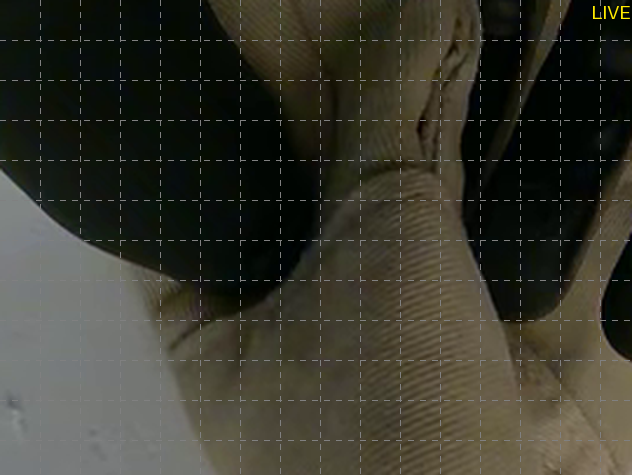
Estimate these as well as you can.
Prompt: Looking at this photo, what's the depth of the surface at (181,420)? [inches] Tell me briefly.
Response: Somewhere near 4.8 inches.

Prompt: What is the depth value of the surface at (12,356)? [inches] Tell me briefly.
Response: Its depth is about 4.6 inches.

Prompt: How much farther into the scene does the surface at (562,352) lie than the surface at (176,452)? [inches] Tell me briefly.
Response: 0.9 inches.

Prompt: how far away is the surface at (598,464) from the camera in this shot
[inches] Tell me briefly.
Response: 5.6 inches.

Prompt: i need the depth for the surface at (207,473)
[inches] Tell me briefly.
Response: I'd estimate 4.8 inches.

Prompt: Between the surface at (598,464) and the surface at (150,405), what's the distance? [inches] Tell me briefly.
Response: About 2.8 inches.

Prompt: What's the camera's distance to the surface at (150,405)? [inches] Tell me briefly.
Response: Looks like 4.8 inches.

